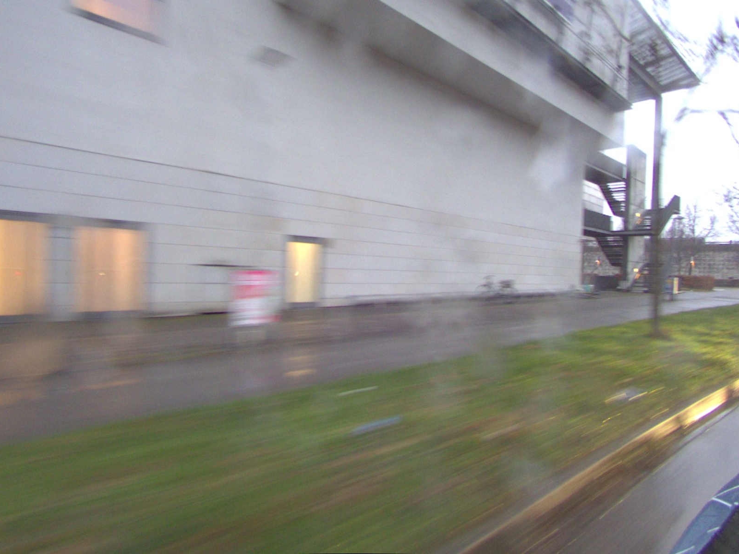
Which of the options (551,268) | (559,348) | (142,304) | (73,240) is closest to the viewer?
(559,348)

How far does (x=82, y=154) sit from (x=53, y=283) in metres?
2.72

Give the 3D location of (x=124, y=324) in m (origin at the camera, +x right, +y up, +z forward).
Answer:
(-5.13, -0.97, 9.49)

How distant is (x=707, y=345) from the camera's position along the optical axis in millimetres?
8340

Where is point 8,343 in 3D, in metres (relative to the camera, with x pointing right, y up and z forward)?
(-5.60, -1.00, 6.98)

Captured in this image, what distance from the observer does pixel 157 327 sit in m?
9.27

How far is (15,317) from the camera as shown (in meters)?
9.01

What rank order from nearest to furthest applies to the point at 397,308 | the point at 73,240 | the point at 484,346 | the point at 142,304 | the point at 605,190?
1. the point at 484,346
2. the point at 73,240
3. the point at 142,304
4. the point at 397,308
5. the point at 605,190

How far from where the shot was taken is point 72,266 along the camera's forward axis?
31.7 feet

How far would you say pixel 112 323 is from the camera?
9.53 metres

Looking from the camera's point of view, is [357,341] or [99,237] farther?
[99,237]

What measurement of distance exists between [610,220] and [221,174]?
29360mm

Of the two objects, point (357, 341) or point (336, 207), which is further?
point (336, 207)

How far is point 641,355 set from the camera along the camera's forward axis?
7066mm

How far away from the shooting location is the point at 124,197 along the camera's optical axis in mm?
10302

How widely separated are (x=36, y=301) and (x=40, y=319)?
0.37 m

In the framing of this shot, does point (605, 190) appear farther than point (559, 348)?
Yes

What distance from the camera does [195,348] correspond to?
7.25 m

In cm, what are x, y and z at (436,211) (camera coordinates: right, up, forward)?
(266, 250, 1818)

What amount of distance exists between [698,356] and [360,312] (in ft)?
26.4

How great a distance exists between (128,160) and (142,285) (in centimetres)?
278

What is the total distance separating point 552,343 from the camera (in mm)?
8107

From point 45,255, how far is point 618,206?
39.8m
